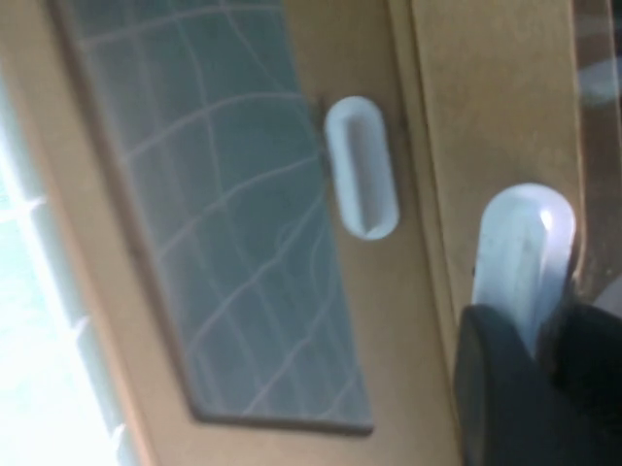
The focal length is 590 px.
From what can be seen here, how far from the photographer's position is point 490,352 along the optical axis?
0.307 ft

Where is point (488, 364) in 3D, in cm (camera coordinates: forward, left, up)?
(9.0, -2.8, -1.9)

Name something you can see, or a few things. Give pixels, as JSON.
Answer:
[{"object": "white handle", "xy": [523, 255]}]

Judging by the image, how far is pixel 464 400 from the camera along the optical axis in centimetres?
11.1

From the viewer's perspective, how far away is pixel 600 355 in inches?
3.95

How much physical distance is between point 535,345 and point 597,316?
0.041ft

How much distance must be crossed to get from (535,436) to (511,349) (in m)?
0.026

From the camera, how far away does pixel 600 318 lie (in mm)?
106

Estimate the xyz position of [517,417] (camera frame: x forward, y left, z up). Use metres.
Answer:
(0.075, -0.027, -0.023)

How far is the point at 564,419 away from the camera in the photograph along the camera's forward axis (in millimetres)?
75

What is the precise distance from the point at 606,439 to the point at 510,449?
1.2cm

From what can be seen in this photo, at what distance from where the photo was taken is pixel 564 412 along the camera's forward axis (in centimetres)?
7.7

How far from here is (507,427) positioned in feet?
0.238

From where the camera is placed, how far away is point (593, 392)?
0.103 m
